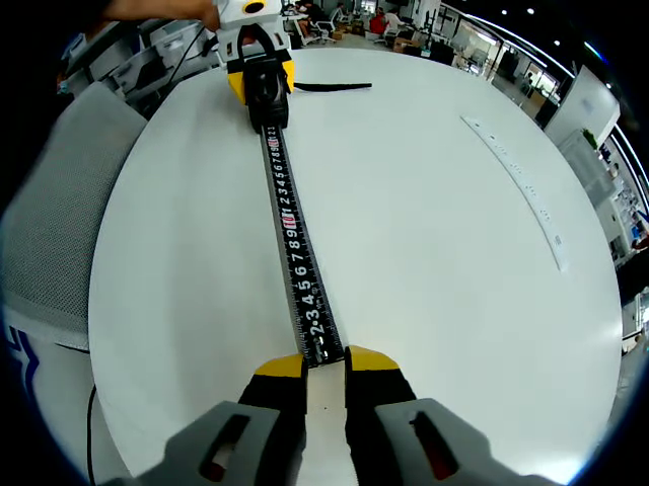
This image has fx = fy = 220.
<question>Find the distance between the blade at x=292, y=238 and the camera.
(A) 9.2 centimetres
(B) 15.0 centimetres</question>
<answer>(B)</answer>
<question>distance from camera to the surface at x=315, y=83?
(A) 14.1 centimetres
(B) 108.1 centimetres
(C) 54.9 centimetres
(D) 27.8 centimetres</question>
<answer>(D)</answer>
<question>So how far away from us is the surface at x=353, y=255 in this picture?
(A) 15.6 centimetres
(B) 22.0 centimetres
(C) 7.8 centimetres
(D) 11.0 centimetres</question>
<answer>(A)</answer>
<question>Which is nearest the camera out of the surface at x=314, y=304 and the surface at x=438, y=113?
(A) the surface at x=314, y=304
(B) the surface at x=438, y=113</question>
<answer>(A)</answer>
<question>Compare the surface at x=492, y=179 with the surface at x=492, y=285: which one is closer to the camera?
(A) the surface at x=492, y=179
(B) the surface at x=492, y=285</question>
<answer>(B)</answer>
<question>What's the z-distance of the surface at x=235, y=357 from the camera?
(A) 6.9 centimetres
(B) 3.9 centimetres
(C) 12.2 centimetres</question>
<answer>(C)</answer>
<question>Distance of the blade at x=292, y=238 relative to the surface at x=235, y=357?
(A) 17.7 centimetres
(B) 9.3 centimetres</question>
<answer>(B)</answer>
